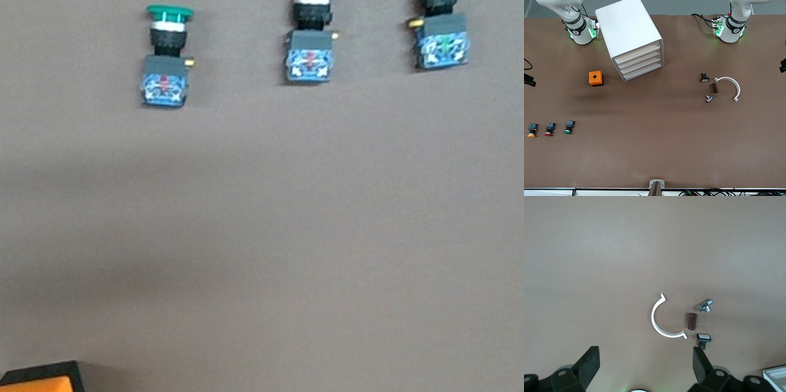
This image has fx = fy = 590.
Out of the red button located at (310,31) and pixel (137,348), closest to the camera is the red button located at (310,31).
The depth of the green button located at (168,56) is 46.0 cm.
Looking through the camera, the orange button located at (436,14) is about 47.2 cm away.
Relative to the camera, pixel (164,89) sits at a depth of 46.3 cm.
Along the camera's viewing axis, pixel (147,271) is 51.8 cm out.
